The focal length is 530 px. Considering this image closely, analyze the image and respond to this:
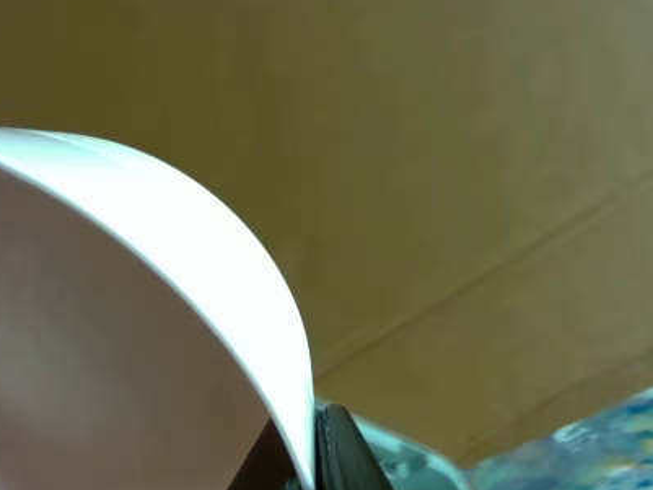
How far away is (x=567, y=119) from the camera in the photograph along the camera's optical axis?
1.034 feet

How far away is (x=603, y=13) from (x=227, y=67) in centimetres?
20.3

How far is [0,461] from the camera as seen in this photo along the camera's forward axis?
14.2 cm

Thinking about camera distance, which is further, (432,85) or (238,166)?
(238,166)

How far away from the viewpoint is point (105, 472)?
14.1cm

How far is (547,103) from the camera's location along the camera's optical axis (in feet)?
1.013

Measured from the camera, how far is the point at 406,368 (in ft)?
1.444

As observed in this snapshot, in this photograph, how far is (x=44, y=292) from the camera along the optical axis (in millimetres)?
128

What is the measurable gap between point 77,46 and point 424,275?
262 millimetres

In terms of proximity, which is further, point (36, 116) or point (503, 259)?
point (503, 259)

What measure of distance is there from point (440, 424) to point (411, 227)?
223mm

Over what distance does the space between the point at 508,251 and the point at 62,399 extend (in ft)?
1.012

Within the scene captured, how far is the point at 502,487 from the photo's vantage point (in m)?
0.570

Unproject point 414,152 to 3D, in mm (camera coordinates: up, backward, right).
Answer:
(57, -323, 53)

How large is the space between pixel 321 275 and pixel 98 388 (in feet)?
0.812

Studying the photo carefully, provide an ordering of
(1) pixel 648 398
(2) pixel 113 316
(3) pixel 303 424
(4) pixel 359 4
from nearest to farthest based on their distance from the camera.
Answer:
1. (3) pixel 303 424
2. (2) pixel 113 316
3. (4) pixel 359 4
4. (1) pixel 648 398

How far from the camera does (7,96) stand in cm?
28.8

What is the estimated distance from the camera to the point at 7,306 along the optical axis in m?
0.131

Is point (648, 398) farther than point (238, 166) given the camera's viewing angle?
Yes

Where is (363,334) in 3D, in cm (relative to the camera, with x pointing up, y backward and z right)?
(-6.9, -41.3, 2.9)

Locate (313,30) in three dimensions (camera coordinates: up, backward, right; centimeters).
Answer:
(11.4, -27.8, -0.7)

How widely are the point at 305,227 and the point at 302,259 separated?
1.07 inches

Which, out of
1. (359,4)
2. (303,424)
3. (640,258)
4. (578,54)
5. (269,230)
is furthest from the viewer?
(640,258)
